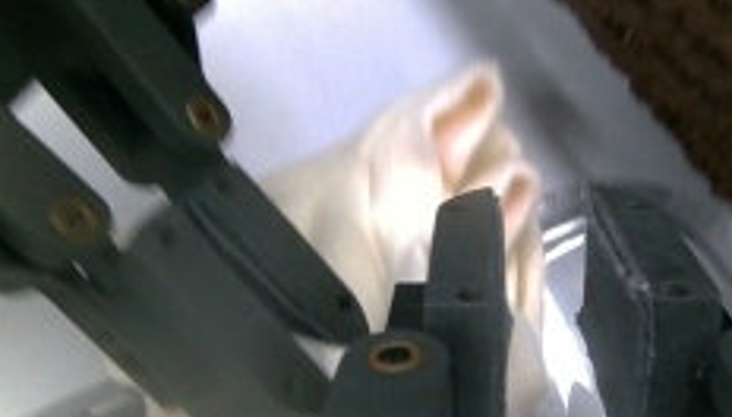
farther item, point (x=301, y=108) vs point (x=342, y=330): Point (x=301, y=108)
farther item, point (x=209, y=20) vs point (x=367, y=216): Point (x=209, y=20)
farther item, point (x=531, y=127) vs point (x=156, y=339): Point (x=531, y=127)
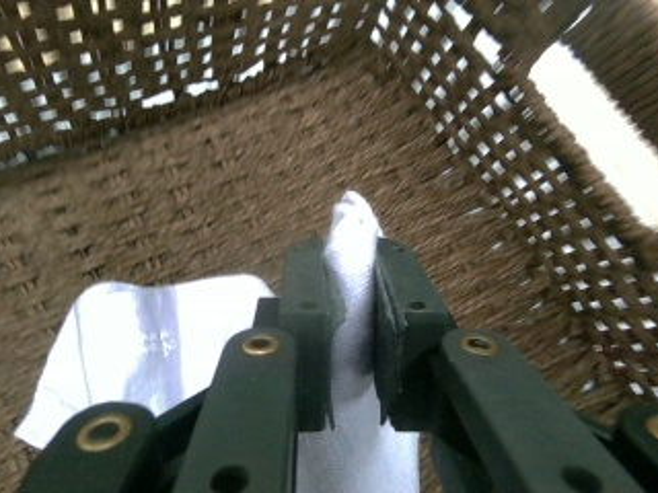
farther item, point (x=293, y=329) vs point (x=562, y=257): Point (x=562, y=257)
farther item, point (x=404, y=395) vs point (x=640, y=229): Point (x=640, y=229)
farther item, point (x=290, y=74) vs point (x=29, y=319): Point (x=290, y=74)
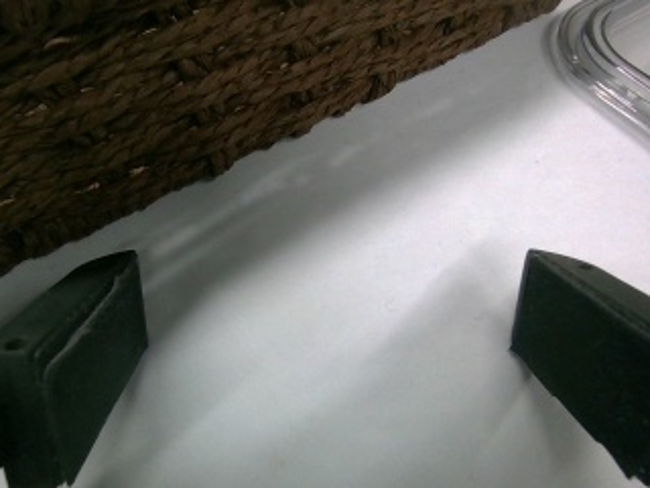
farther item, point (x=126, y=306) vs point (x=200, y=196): Point (x=200, y=196)
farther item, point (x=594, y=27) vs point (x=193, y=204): Point (x=594, y=27)
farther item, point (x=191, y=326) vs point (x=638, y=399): Point (x=191, y=326)
